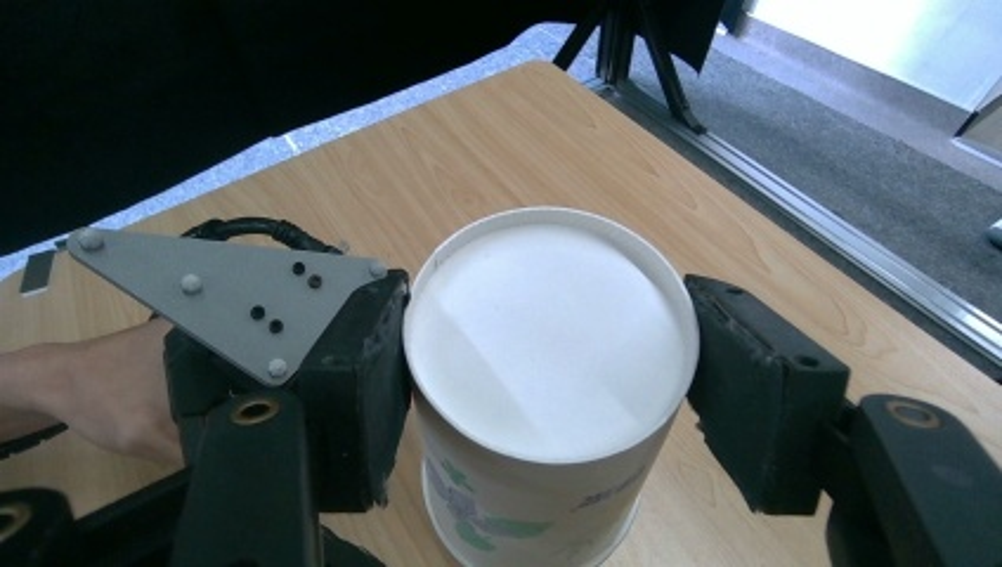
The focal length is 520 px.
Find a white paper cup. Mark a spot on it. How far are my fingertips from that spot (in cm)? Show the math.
Where the fingertips would meet: at (540, 313), depth ~ 11.2 cm
White paper cup: at (551, 336), depth ~ 9.1 cm
Forward = object depth - fingertip depth = 9.1 - 11.2 = -2.1 cm
Right of the fingertips ~ 0.0 cm
Down from the fingertips ~ 0.3 cm
Straight-line distance = sqrt(forward**2 + right**2 + down**2) = sqrt((-2.1)**2 + 0.0**2 + 0.3**2) = 2.1 cm
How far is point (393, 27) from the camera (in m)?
1.243
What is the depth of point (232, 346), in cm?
15.7
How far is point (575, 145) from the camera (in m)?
0.519
